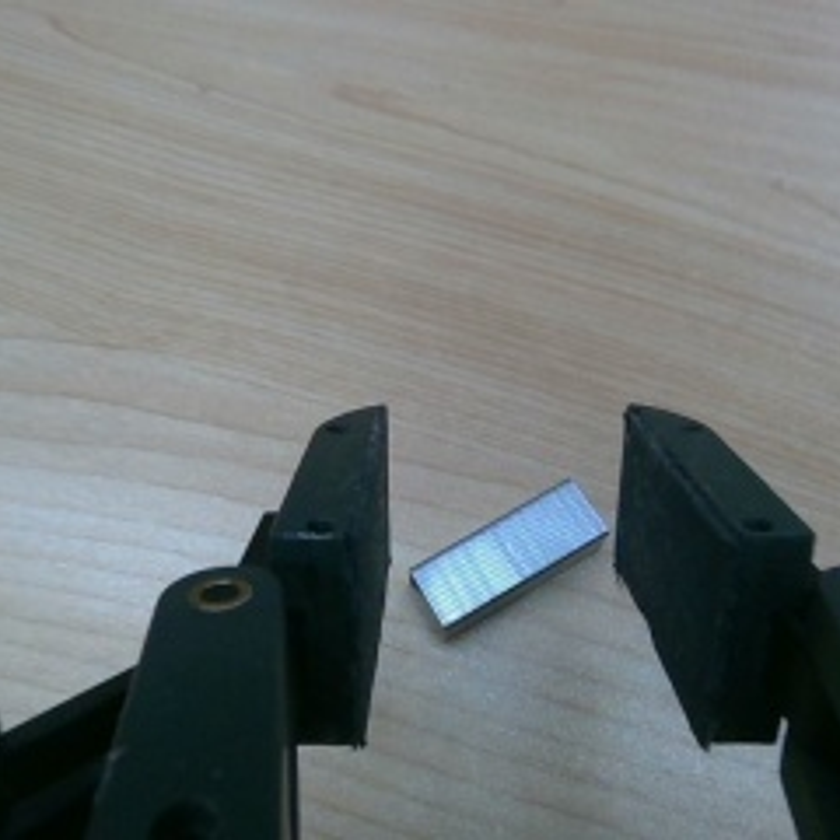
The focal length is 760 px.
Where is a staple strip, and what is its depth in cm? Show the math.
Position in the image: (509, 554)
Opposite edges: (427, 604), (592, 505)
Size in the image = √((592 − 427)² + (604 − 505)²) = 192 px
Real size ≈ 3.5 cm
Depth = focal length × real size / size in the image = 760 × 3.5 / 192 = 13.9 cm
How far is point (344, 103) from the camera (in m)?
0.200
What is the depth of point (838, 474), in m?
0.152
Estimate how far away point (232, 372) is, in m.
0.162
